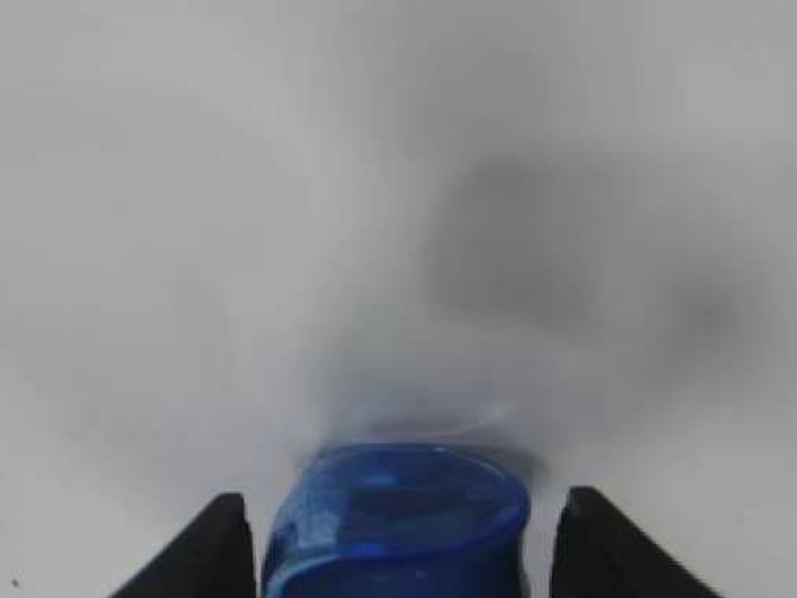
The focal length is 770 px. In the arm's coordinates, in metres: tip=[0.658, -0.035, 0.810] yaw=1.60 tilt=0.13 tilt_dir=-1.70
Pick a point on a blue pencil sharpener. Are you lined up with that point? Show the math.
Blue pencil sharpener: at (399, 548)
Spot straight below the gripper: (398, 511)
Offset right in the picture ~ 0.002 m
Offset up in the picture ~ 0.005 m (measured in the arm's xy plane; from this camera angle, the point appears below the landing spot)
Picture right, in the arm's axes = (cos(yaw), sin(yaw)) = (cos(1.60), sin(1.60)) = (-0.029, 1.000)
Picture up, in the arm's axes = (-sin(yaw), cos(yaw)) = (-1.000, -0.029)
Move = offset right * picture right + offset up * picture up = 0.002 * (-0.029, 1.000) + 0.005 * (-1.000, -0.029) = (-0.005, 0.002) m
New position = tip + move = (0.658, -0.035) + (-0.005, 0.002) = (0.653, -0.033) m
Length of the move = sqrt((-0.005)**2 + 0.002**2) = 0.005 m
Lined up (within 0.02 m)? 0.005 < 0.02, so yes
